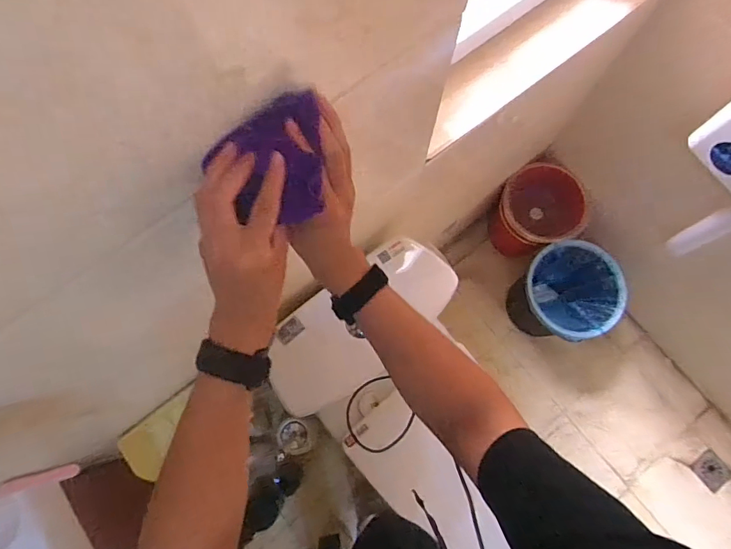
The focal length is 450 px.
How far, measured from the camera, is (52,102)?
22.7 cm

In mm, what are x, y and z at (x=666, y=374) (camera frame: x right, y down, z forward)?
(1045, 348, 1563)

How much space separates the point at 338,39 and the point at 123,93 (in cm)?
16.7

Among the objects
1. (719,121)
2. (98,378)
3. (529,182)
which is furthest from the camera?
(529,182)

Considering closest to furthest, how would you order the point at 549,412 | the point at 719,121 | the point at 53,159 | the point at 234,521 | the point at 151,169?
the point at 53,159
the point at 151,169
the point at 234,521
the point at 719,121
the point at 549,412

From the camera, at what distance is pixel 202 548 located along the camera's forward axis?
1.165 ft

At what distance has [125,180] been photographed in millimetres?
311

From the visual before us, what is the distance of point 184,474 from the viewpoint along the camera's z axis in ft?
1.198

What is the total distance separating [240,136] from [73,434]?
1.428ft

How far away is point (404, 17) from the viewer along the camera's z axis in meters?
0.370

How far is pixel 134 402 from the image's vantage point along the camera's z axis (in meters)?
0.586

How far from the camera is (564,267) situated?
4.212ft

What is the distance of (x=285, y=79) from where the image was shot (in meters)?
0.338

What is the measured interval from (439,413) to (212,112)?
324mm

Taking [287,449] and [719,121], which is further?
[287,449]

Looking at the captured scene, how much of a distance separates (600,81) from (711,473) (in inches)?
56.35

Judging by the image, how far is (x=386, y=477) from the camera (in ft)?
3.202

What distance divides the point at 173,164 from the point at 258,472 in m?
1.180

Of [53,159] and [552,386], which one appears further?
[552,386]

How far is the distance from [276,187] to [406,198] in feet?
1.537

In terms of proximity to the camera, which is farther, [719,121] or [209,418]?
[719,121]

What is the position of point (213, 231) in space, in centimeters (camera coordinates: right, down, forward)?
(-11.4, -3.2, 33.7)

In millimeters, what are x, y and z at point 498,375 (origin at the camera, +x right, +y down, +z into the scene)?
(444, 339, 1506)
